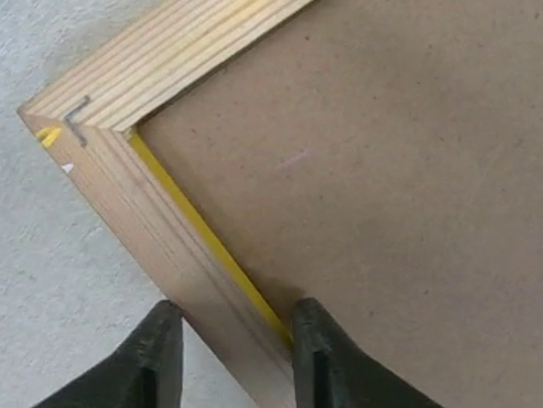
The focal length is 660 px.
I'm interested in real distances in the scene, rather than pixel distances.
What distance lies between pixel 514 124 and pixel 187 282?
0.253 feet

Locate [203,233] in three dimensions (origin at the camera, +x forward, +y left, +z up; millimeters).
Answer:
(140, 15, -6)

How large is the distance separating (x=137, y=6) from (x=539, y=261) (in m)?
0.106

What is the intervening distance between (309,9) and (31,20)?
0.058 metres

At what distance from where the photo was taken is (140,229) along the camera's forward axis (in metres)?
0.137

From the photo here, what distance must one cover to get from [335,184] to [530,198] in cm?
4.3

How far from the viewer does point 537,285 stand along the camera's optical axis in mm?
157

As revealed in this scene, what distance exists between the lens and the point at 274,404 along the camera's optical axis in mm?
155

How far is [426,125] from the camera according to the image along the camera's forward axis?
5.58 inches

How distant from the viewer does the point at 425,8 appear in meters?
0.133

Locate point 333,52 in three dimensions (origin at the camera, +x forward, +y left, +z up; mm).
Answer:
(136, -12, 30)

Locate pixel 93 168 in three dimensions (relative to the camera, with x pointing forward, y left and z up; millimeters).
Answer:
(132, 36, 7)

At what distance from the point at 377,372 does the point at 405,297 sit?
6.0 cm

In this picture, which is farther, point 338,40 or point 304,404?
point 338,40

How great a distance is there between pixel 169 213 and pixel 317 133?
0.035 meters

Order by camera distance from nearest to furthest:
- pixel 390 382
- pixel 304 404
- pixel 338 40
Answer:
pixel 390 382 → pixel 304 404 → pixel 338 40

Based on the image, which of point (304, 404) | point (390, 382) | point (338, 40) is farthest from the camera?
point (338, 40)

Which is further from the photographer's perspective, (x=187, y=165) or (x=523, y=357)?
(x=523, y=357)

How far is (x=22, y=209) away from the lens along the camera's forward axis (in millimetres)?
153

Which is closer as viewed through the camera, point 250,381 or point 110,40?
point 110,40

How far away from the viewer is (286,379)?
152 millimetres

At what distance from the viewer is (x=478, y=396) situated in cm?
16.7

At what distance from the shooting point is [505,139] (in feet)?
0.471
